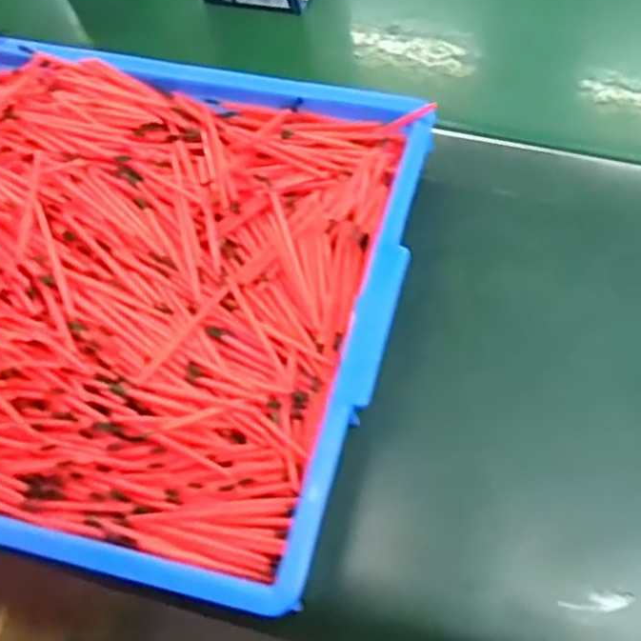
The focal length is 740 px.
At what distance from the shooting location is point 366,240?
0.418 m

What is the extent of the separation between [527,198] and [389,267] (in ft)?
0.377

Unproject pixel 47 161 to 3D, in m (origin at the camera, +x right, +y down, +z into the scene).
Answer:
(-0.158, -0.096, 0.463)

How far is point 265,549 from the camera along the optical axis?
1.206 ft

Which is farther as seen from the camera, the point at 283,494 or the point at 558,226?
the point at 558,226

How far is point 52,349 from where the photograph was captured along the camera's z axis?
1.370ft

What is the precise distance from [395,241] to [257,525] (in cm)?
15.9

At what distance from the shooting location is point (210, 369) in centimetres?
41.9

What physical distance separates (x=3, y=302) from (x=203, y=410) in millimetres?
122

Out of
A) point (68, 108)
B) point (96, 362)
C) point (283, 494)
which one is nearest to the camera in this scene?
point (283, 494)

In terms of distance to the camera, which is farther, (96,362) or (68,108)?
(68,108)

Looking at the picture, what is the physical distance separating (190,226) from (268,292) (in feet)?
0.207

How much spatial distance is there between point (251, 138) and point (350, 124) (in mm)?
62

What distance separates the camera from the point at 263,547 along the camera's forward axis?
1.207ft

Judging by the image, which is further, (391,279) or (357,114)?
(357,114)

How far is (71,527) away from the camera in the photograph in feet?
1.253

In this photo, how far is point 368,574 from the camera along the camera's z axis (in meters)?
0.412

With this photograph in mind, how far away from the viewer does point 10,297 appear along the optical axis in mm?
422

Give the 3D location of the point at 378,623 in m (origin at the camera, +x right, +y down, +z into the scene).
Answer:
(0.031, 0.147, 0.376)

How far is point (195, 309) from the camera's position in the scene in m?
0.436

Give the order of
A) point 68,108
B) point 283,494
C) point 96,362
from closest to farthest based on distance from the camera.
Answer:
point 283,494 < point 96,362 < point 68,108

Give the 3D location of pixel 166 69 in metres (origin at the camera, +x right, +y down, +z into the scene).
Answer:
(-0.093, -0.159, 0.474)

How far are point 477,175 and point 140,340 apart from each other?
21.9cm
